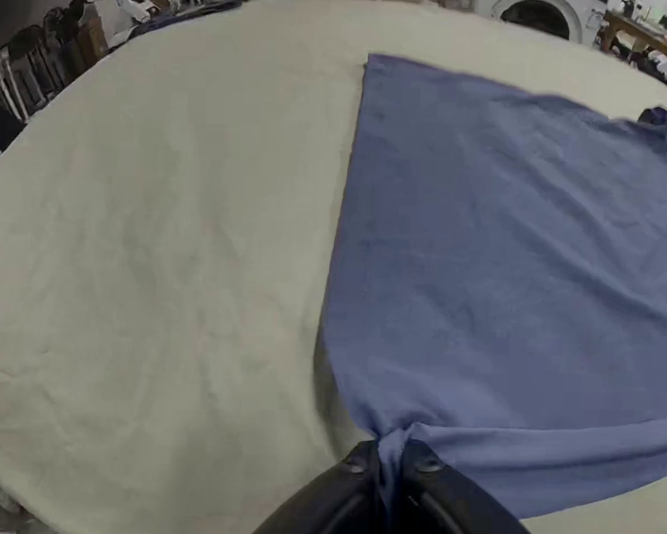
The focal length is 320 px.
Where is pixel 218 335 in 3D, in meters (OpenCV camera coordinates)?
(-0.067, 0.038, 0.175)

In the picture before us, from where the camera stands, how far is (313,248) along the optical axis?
204 mm

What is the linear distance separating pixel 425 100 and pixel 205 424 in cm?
35.1

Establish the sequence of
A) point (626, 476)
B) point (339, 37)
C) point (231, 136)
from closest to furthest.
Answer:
point (626, 476) < point (231, 136) < point (339, 37)

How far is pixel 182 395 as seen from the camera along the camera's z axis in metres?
0.158

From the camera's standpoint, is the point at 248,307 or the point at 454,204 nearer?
the point at 248,307

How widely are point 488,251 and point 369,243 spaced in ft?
0.271

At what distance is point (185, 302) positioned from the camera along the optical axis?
0.186 m

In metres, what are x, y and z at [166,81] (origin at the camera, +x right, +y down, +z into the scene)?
(-0.250, -0.271, 0.380)

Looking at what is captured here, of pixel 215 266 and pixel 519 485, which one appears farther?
pixel 215 266

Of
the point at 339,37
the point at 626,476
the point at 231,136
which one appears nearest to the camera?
the point at 626,476

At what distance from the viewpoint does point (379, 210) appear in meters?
0.221

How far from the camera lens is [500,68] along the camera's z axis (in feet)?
1.278

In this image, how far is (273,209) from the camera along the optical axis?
0.222 meters

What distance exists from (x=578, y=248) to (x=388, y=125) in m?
0.198

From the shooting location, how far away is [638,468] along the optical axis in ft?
0.369

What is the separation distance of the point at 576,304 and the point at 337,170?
206 millimetres

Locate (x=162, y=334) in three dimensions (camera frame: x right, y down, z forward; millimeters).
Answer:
(-105, 38, 176)

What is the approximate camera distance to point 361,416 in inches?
5.96

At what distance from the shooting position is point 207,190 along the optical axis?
0.236 metres

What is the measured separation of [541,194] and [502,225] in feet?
0.211

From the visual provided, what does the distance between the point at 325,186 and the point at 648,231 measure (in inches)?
12.54
